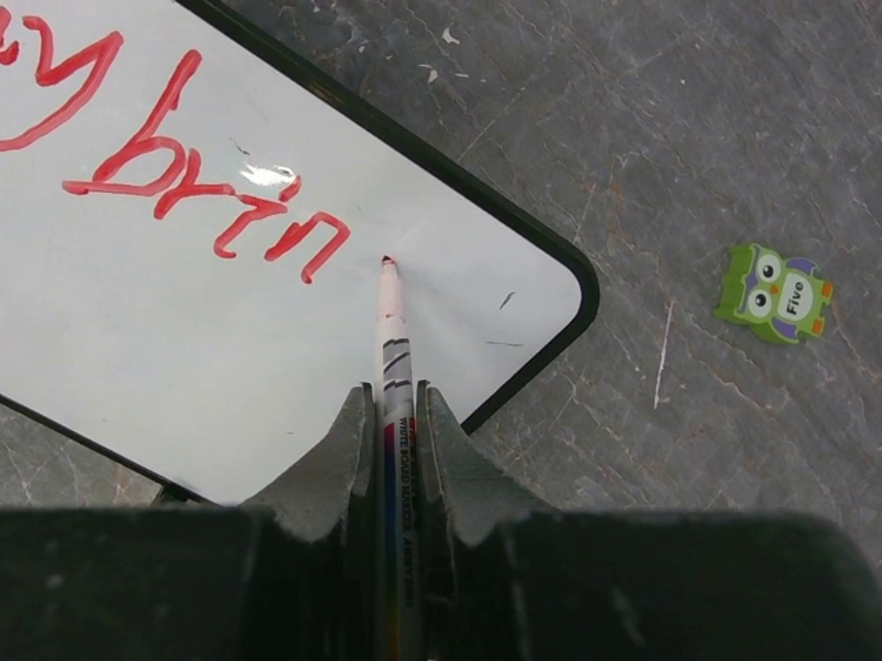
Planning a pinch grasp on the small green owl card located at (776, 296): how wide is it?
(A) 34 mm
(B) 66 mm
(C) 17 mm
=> (B)
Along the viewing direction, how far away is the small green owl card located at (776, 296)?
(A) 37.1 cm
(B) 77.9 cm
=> (A)
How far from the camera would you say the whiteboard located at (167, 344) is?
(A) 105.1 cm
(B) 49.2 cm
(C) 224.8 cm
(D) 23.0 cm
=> (D)
